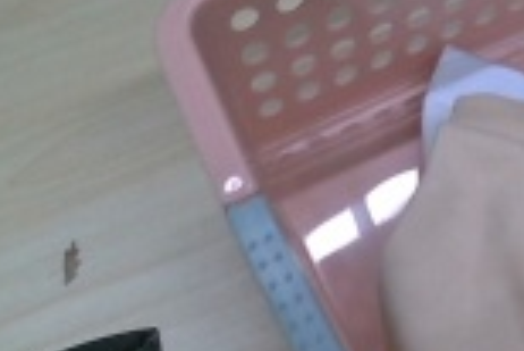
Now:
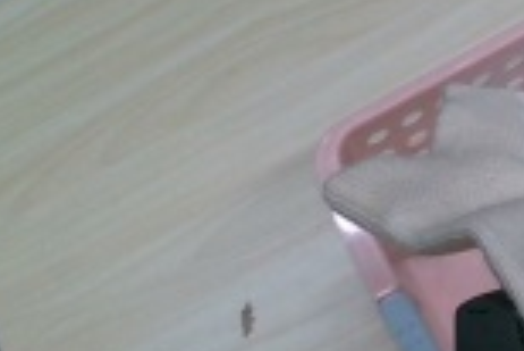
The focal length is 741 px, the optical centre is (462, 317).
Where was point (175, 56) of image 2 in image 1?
out of view
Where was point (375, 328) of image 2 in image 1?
[237, 281]
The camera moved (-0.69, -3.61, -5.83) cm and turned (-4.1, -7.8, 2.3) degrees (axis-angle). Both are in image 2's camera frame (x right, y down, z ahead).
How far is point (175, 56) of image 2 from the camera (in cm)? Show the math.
In image 1: out of view, so can't triangulate
Estimated depth ≈ 37.1 cm
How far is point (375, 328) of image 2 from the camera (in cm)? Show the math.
In image 1: (237, 281)
Lens distortion: small
Without the rotation = (237, 281) rotated by (4.1, 7.8, -2.3) degrees = (340, 236)
Shift in y = 236 − 328 = -92 px
Pixels from centre = 236 − 317 = -81 px
Depth = (focal length × move down − pixels from centre × move ahead) / shift = (741 × (-3.61) − (-81) × (-5.83)) / (-92) = (-2675.01 − 472.23) / (-92) = -3147.24 / (-92) = 34.2 cm
